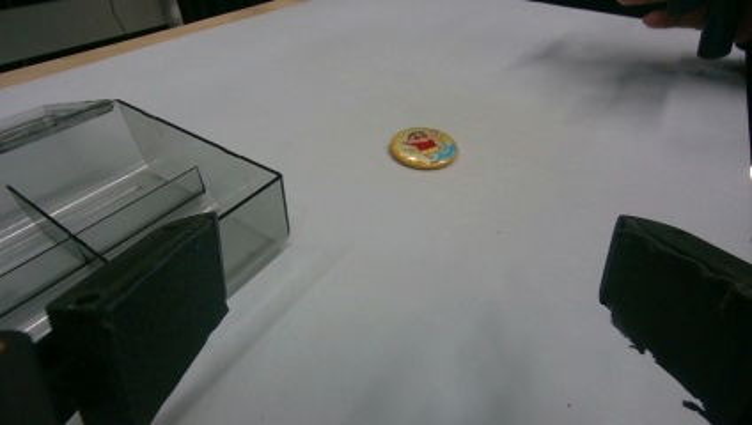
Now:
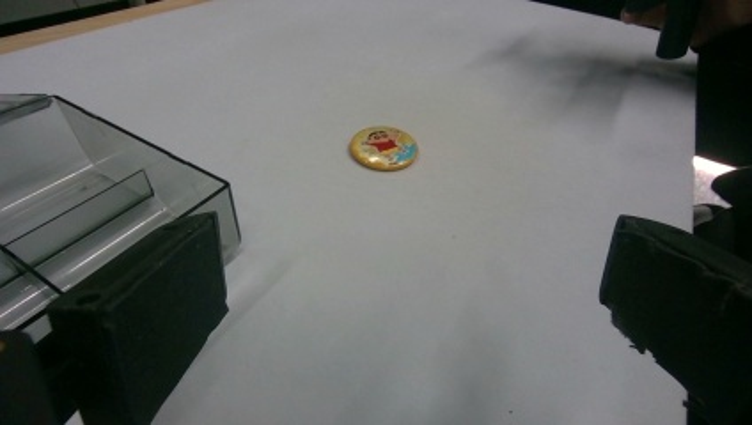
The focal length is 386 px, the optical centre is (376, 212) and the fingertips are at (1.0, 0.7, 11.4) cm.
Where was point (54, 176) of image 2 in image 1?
[111, 176]
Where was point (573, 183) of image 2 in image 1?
[619, 179]
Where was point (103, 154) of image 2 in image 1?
[159, 154]
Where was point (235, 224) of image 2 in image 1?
[284, 216]
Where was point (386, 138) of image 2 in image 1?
[425, 138]
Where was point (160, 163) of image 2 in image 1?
[214, 159]
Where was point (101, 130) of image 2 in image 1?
[160, 130]
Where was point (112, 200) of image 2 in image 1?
[164, 198]
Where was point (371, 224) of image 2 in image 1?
[413, 220]
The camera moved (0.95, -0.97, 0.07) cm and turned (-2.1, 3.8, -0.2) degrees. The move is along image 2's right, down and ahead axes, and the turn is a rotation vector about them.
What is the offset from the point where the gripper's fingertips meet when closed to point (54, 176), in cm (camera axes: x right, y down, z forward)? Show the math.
Same point in image 1: (111, 176)
Lens distortion: small
With the camera's turn undone = (111, 176) rotated by (2.1, -3.8, 0.2) degrees = (70, 158)
Parallax in y = 158 - 176 = -18 px
Pixels from centre = 158 - 212 = -54 px
Depth = (focal length × move down - pixels from centre × move ahead) / parallax = (386 × (-0.97) - (-54) × 0.07) / (-18) = (-374.42 - (-3.78)) / (-18) = -370.64 / (-18) = 20.6 cm
Right of the camera ≈ -17.4 cm
Down from the camera ≈ -2.0 cm
From the fingertips = (right, down, depth) - fingertips = (-17.4, -2.0, 20.6) - (1.0, 0.7, 11.4) = (-18.4, -2.7, 9.2) cm
Between the fingers? no
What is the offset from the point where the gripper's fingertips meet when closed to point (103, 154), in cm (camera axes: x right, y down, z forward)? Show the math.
Same point in image 1: (159, 154)
Lens distortion: small
With the camera's turn undone = (159, 154) rotated by (2.1, -3.8, 0.2) degrees = (123, 136)
Parallax in x = 123 - 103 = 20 px
Pixels from centre = 123 - 376 = -253 px
Depth = (focal length × move right - pixels from centre × move ahead) / parallax = (386 × 0.95 - (-253) × 0.07) / 20 = (366.7 - (-17.71)) / 20 = 384.41 / 20 = 19.2 cm
Right of the camera = (x - centre x) × depth / focal length = (103 - 376) × 19.2 / 386 = -13.6 cm
Down from the camera = (y - centre y) × depth / focal length = (154 - 212) × 19.2 / 386 = -2.9 cm
From the fingertips = (right, down, depth) - fingertips = (-13.6, -2.9, 19.2) - (1.0, 0.7, 11.4) = (-14.6, -3.6, 7.8) cm
Between the fingers? no
